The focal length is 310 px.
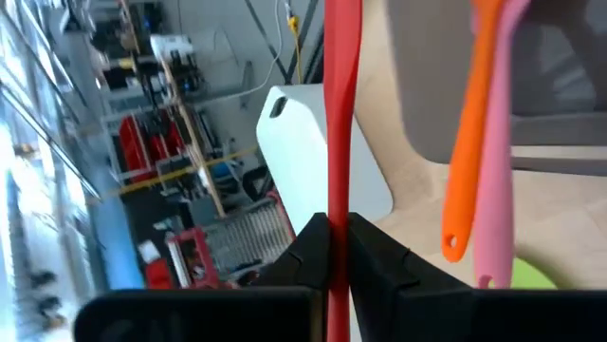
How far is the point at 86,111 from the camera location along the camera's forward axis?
417.7 centimetres

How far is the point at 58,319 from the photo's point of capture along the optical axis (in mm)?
3328

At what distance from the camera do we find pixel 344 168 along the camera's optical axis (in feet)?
0.304

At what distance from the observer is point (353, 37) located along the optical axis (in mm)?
90

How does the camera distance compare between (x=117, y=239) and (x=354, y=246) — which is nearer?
(x=354, y=246)

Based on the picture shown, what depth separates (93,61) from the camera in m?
4.281

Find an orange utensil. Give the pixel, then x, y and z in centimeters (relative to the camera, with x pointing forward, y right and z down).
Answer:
[473, 123], at (15.5, 8.6, -2.5)

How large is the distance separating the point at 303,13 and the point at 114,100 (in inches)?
138.36

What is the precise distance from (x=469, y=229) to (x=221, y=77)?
4.078 meters

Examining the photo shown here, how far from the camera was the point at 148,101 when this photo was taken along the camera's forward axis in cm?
441.1

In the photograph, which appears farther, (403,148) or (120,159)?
(120,159)

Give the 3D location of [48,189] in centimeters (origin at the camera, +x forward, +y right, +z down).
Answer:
(365.5, -307.0, 18.8)

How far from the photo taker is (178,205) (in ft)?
7.288

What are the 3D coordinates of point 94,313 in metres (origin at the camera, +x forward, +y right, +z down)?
(0.035, -0.024, 0.016)

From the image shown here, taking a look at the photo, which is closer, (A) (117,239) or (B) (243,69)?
(B) (243,69)

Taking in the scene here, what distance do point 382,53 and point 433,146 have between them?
0.157 meters

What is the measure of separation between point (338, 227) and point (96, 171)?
4.882 metres

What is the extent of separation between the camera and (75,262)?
3629 mm
